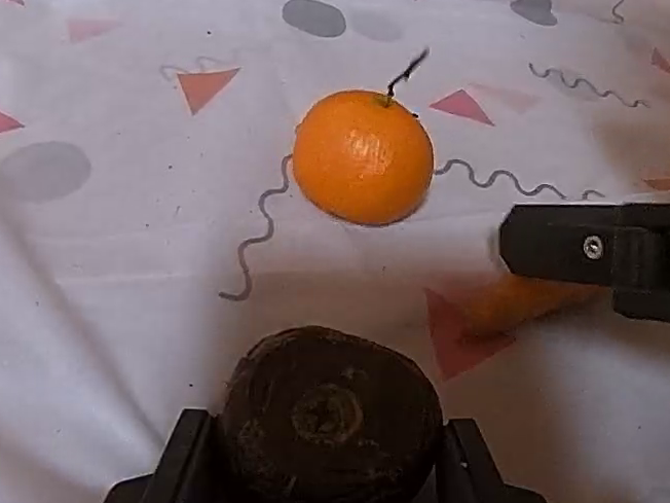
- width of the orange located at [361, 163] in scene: 1.6 in
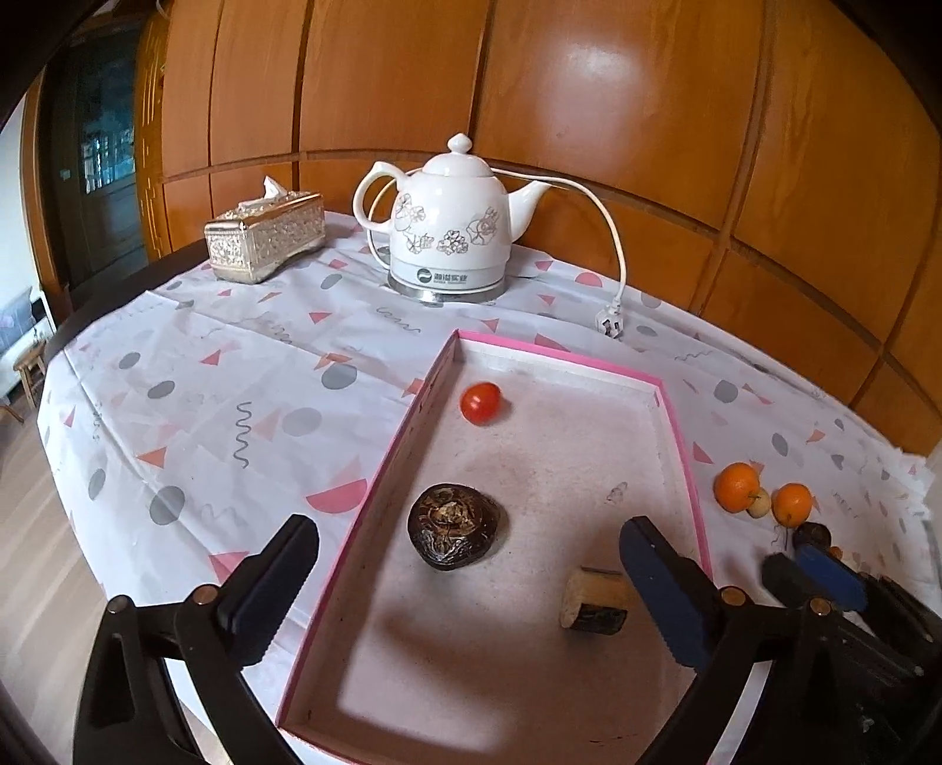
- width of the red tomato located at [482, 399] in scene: 1.2 in
